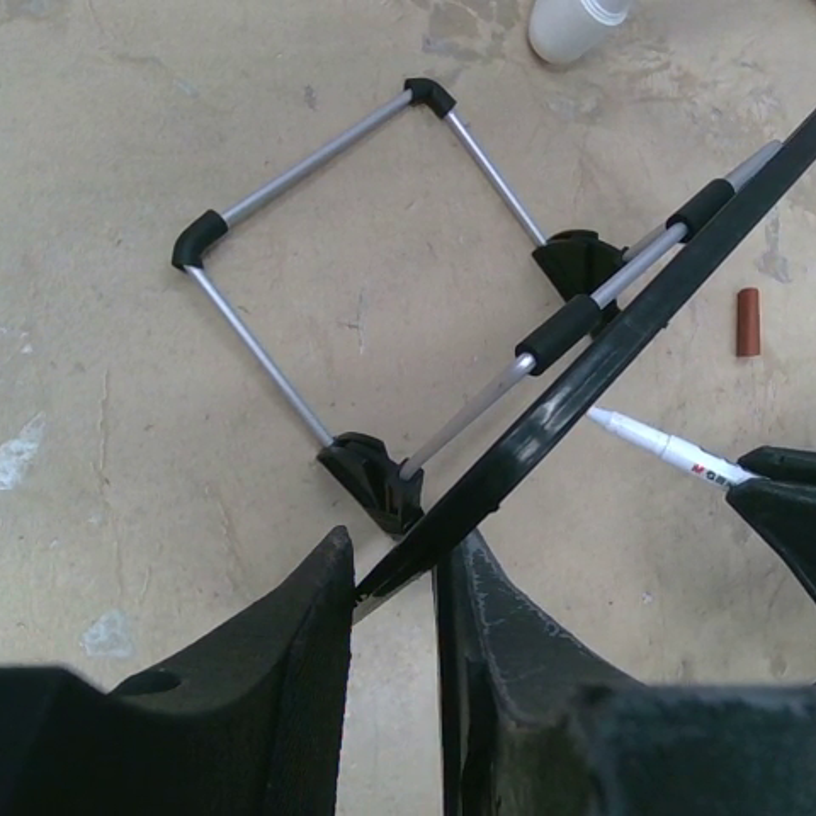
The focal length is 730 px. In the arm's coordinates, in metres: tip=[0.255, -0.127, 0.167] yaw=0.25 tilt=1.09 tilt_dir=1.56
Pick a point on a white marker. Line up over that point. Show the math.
White marker: at (667, 446)
Going straight down, the gripper lands at: (243, 541)
Gap right in the picture ≈ 0.118 m
Gap up in the picture ≈ 0.033 m
Picture right, in the arm's axes = (cos(yaw), sin(yaw)) = (cos(0.25), sin(0.25)) = (0.969, 0.247)
Picture up, in the arm's axes = (-sin(yaw), cos(yaw)) = (-0.247, 0.969)
Move = gap right · picture right + gap up · picture up = 0.118 · (0.969, 0.247) + 0.033 · (-0.247, 0.969) = (0.106, 0.061) m
New position = tip + move = (0.255, -0.127) + (0.106, 0.061) = (0.361, -0.066) m
Length of the move = √(0.106² + 0.061²) = 0.122 m
Lined up before the move (within 0.02 m)? 0.122 ≥ 0.02, so no
